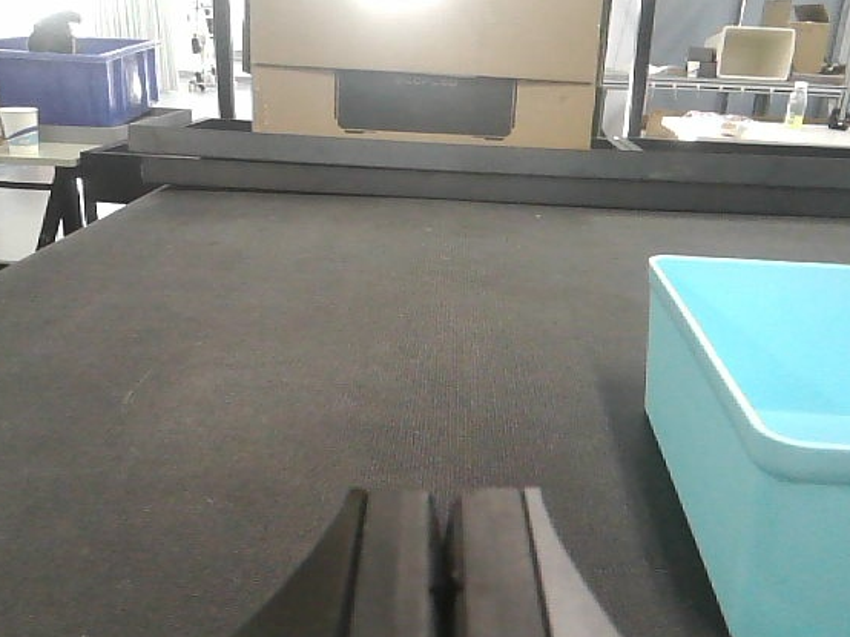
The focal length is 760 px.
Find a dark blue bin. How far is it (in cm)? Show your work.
Pixel: (71, 72)
Edges: (61, 52), (61, 126)
Size in pixels = 126 - 52 = 74 px
True size ~ 13.7 cm
Depth = focal length * true size / size in pixels = 760 * 13.7 / 74 = 140.7 cm
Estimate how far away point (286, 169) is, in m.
1.002
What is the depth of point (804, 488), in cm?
26.4
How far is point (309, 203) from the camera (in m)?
0.963
